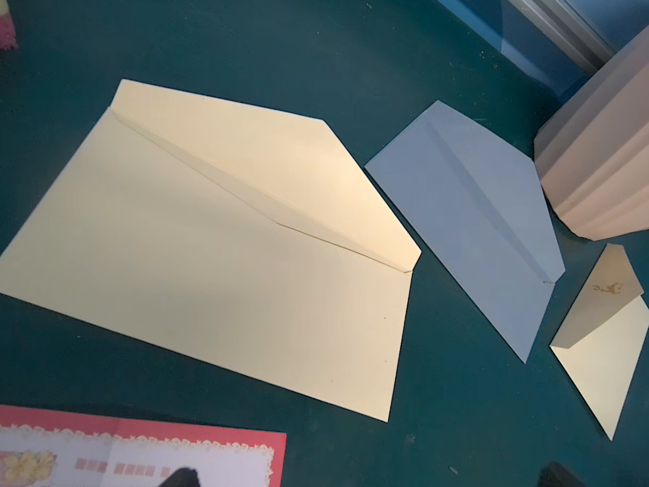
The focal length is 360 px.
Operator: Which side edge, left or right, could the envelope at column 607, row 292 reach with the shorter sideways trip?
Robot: Right.
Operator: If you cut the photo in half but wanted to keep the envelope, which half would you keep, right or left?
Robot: Right.
